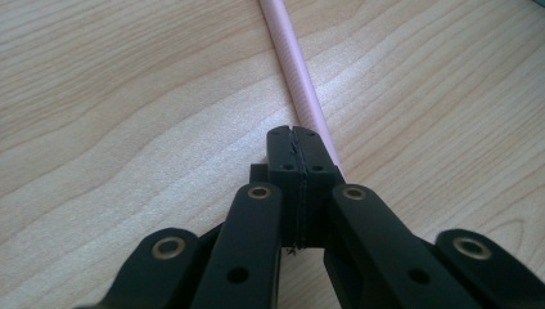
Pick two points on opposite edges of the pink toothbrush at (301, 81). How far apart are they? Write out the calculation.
Physical span ~ 1.1 cm
Endpoints: (287, 87), (310, 78)
Span in the image = sqrt((310 - 287)**2 + (87 - 78)**2) = 25 px
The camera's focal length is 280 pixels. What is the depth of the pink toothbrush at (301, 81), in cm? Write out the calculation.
Depth = focal length * physical span / span in the image = 280 * 1.1 / 25 = 12.3 cm
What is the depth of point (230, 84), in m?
0.121
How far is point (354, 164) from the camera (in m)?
0.120
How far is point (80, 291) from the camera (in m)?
0.093
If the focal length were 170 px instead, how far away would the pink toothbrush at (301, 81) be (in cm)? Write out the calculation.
Depth = focal length * physical span / span in the image = 170 * 1.1 / 25 = 7.5 cm
